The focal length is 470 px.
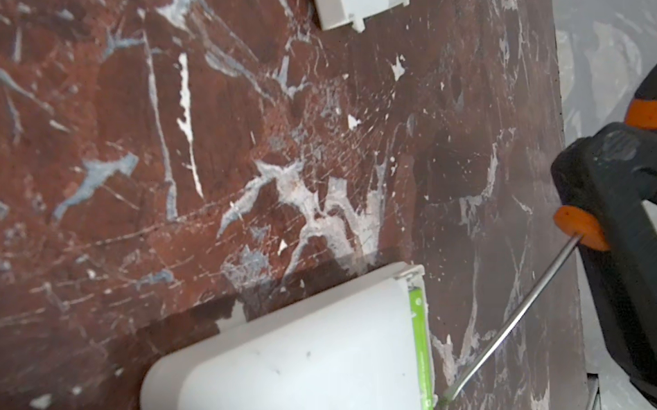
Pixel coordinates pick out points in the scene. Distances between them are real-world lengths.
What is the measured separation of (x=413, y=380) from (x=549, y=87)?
17.14 inches

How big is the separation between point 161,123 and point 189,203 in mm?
18

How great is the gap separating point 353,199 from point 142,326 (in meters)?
0.097

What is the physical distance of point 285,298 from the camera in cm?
13.3

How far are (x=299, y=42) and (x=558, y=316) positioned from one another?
401mm

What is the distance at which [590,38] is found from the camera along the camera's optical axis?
594mm

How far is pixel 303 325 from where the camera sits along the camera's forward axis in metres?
0.111

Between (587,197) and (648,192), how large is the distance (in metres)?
0.016

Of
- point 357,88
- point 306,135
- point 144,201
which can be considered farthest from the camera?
point 357,88

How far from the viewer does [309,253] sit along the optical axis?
0.145 m

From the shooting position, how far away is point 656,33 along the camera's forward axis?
0.568 meters

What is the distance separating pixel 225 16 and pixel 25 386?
9.6 cm

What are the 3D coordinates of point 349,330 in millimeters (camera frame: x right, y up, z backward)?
(4, -31, -124)

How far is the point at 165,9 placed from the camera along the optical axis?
10.7 centimetres

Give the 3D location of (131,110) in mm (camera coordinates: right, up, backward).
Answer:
(-43, 19, -96)

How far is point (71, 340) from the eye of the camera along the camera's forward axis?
7.8 centimetres

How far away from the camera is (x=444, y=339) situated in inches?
9.09

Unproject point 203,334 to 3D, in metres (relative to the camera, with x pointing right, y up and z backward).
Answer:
(-0.030, -0.029, -0.105)

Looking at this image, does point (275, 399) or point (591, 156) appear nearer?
point (275, 399)

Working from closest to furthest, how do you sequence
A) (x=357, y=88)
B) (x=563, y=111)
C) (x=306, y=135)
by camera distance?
(x=306, y=135), (x=357, y=88), (x=563, y=111)

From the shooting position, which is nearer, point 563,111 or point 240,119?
point 240,119

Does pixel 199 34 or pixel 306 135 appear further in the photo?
pixel 306 135

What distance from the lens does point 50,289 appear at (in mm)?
76
